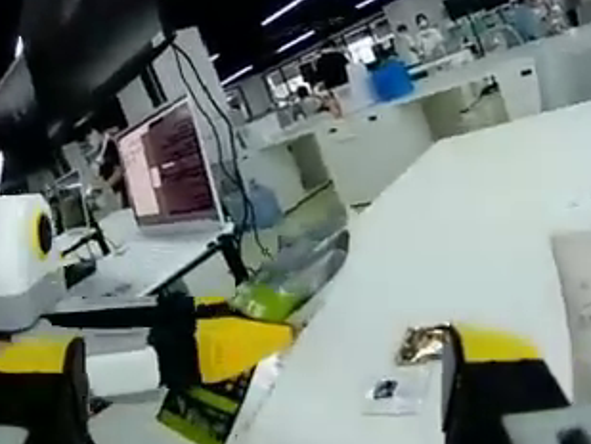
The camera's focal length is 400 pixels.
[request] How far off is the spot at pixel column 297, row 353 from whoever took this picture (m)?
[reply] 0.491 metres
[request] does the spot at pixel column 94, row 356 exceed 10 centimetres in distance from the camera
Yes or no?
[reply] yes
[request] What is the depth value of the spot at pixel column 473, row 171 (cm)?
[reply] 80.2 centimetres
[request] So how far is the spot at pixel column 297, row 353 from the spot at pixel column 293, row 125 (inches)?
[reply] 136.0 inches
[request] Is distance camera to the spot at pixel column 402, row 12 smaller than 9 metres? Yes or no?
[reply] yes
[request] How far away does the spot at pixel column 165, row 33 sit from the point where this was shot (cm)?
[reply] 45.4 centimetres
